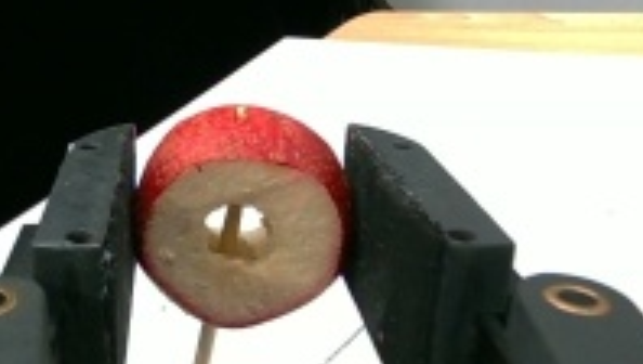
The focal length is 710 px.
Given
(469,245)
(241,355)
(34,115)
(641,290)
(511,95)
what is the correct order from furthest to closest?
(34,115)
(511,95)
(241,355)
(641,290)
(469,245)

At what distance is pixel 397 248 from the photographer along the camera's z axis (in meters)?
0.089

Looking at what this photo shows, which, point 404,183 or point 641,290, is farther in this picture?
point 641,290

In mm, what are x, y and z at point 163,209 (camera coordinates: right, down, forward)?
(-21, 4, 91)

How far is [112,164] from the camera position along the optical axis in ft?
0.301

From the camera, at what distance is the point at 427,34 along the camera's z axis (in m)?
0.611

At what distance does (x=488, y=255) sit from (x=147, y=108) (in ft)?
5.069

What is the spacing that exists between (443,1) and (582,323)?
1.870m

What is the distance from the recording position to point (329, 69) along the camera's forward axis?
0.571m

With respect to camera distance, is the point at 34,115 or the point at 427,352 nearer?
the point at 427,352

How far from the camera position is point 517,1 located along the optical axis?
1.724 meters

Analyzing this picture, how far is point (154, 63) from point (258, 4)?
12.52 inches

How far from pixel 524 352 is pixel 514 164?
329 mm

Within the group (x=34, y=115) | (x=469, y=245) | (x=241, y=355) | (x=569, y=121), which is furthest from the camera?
(x=34, y=115)

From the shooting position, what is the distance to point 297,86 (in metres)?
0.566

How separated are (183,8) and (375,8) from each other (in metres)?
0.454

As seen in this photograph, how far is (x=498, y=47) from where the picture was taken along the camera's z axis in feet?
1.800

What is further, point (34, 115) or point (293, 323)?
point (34, 115)

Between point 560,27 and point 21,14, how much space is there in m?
1.100

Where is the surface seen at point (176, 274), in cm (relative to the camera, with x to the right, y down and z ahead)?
(-1.9, 1.2, 9.4)

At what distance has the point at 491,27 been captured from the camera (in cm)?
58.7

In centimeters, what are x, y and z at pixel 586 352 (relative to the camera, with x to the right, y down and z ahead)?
(2.2, 1.5, 6.8)

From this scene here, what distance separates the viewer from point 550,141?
1.310 feet
